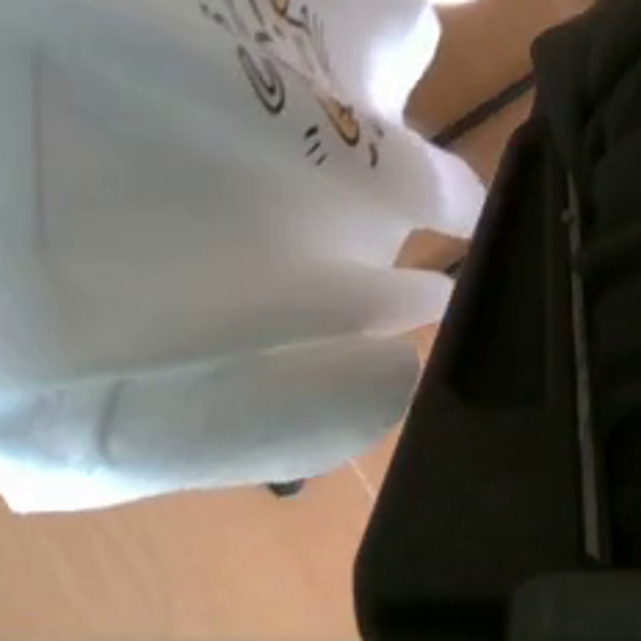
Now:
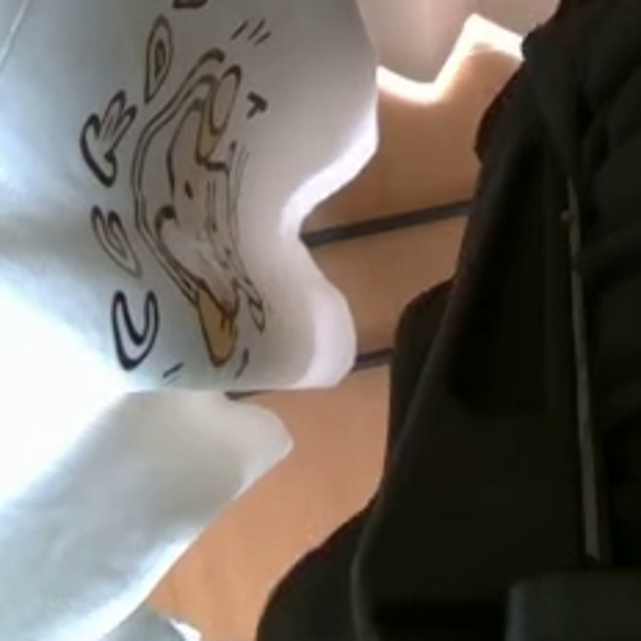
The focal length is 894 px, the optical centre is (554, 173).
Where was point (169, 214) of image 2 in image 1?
[268, 38]
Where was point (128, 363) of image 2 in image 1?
[270, 107]
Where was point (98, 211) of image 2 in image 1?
[205, 8]
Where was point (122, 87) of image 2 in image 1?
out of view
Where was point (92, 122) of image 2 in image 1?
out of view
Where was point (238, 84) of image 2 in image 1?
out of view
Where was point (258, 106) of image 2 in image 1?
out of view
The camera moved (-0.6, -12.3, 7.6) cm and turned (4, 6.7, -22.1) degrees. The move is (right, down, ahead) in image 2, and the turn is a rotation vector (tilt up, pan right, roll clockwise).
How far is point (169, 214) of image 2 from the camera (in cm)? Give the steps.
Same point in image 1: (268, 38)
Lens distortion: small
With the camera's turn undone = (268, 38) rotated by (-4, -6.7, 22.1) degrees = (218, -25)
Shift in y = -25 - 214 = -239 px
Pixels from centre = -25 - 173 = -198 px
Depth = (focal length * move down - pixels from centre * move ahead) / shift = (894 * (-12.3) - (-198) * 7.6) / (-239) = (-10996.2 - (-1504.8)) / (-239) = -9491.4 / (-239) = 39.7 cm
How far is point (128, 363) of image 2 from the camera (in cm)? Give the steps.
Same point in image 1: (270, 107)
Lens distortion: small
With the camera's turn undone = (270, 107) rotated by (-4, -6.7, 22.1) degrees = (191, 41)
Shift in y = 41 - 363 = -322 px
Pixels from centre = 41 - 173 = -132 px
Depth = (focal length * move down - pixels from centre * move ahead) / shift = (894 * (-12.3) - (-132) * 7.6) / (-322) = (-10996.2 - (-1003.2)) / (-322) = -9993 / (-322) = 31.0 cm
